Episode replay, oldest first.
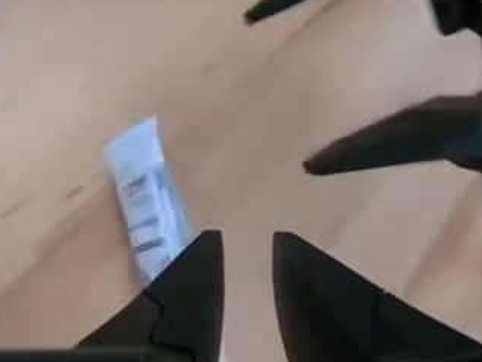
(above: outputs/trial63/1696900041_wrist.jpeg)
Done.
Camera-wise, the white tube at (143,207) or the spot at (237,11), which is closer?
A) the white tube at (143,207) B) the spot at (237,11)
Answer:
A) the white tube at (143,207)
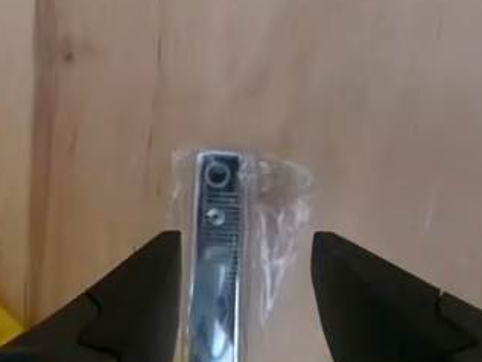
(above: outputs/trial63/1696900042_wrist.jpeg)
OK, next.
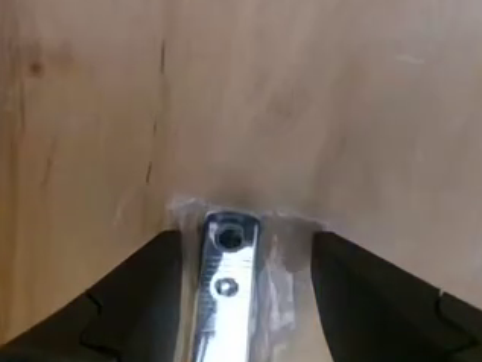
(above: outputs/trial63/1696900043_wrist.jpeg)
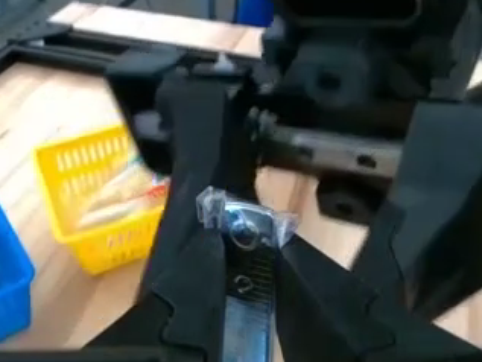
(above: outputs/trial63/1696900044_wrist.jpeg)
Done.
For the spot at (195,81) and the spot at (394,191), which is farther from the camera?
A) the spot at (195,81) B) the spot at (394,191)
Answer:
A) the spot at (195,81)
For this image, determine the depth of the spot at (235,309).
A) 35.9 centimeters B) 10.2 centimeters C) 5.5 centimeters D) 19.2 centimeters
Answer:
B) 10.2 centimeters
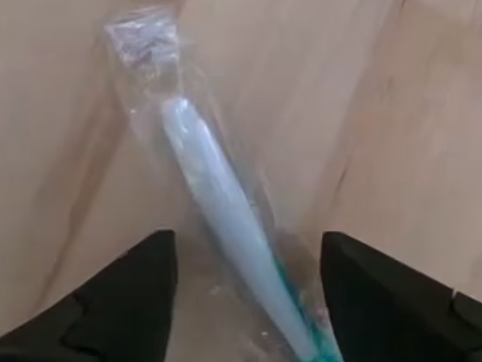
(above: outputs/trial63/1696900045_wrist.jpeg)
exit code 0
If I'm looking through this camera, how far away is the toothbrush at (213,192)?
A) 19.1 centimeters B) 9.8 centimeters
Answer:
B) 9.8 centimeters
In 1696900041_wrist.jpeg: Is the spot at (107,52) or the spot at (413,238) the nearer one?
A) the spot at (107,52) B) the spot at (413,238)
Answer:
A) the spot at (107,52)
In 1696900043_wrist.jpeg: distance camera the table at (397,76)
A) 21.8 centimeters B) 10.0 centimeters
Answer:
B) 10.0 centimeters
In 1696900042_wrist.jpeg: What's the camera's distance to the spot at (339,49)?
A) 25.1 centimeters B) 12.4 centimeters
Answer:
B) 12.4 centimeters
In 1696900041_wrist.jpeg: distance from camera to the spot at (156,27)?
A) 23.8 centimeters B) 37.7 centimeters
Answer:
A) 23.8 centimeters
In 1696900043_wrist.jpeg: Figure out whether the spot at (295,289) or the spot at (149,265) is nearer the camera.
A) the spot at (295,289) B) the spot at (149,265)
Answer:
B) the spot at (149,265)
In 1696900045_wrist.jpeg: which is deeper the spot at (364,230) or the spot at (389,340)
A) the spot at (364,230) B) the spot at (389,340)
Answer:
A) the spot at (364,230)
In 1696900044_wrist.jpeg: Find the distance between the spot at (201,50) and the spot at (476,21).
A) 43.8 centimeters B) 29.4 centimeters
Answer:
A) 43.8 centimeters
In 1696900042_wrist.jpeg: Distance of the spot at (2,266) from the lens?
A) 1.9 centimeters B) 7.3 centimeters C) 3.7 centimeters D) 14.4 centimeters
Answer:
D) 14.4 centimeters
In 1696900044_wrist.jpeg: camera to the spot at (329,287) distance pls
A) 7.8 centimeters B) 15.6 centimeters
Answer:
A) 7.8 centimeters
